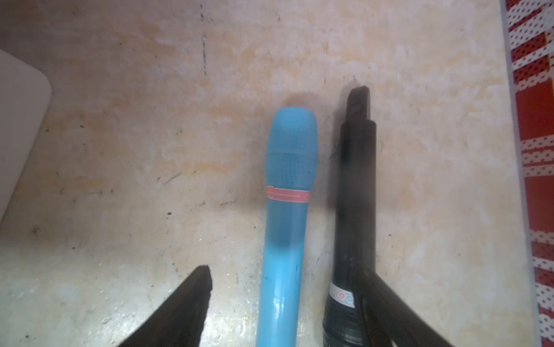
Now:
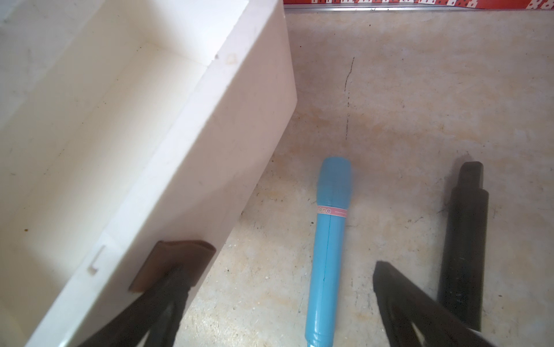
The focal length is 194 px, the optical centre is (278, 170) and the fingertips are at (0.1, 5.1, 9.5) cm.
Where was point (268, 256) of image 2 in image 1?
[102, 286]
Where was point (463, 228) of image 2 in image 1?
[352, 172]
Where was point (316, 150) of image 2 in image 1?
[159, 97]
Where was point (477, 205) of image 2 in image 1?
[366, 141]
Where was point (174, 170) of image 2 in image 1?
out of view
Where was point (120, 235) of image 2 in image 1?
out of view
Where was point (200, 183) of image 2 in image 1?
out of view
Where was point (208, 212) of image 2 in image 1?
out of view
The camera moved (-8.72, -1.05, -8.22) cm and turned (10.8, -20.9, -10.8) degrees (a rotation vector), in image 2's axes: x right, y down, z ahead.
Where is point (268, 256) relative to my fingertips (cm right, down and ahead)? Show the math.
Same point in image 1: (102, 286)
Lens distortion: small
With the camera's turn undone = (102, 286) rotated by (-10.8, 20.9, 10.8) degrees = (174, 280)
Shift in x = 174 - 268 = -94 px
Pixels from centre = 174 - 278 = -104 px
Depth = (focal length * move right - pixels from centre * move ahead) / shift = (194 * (-8.72) - (-104) * (-8.22)) / (-94) = (-1691.68 - 854.88) / (-94) = -2546.56 / (-94) = 27.1 cm
Right of the camera ≈ -1.4 cm
Down from the camera ≈ 11.0 cm
From the fingertips = (right, down, depth) - fingertips = (-1.4, 11.0, 27.1) - (0.1, 5.1, 9.5) = (-1.5, 5.9, 17.6) cm
Would the fingertips close on that exact spot? no
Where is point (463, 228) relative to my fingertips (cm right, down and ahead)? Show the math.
Same point in image 1: (352, 172)
Lens distortion: small, but non-square pixels can throw off triangulation
Depth ≈ 21.2 cm
Right of the camera ≈ 20.2 cm
Down from the camera ≈ 5.8 cm
From the fingertips = (right, down, depth) - fingertips = (20.2, 5.8, 21.2) - (0.1, 5.1, 9.5) = (20.1, 0.7, 11.7) cm
Would the fingertips close on that exact spot? no
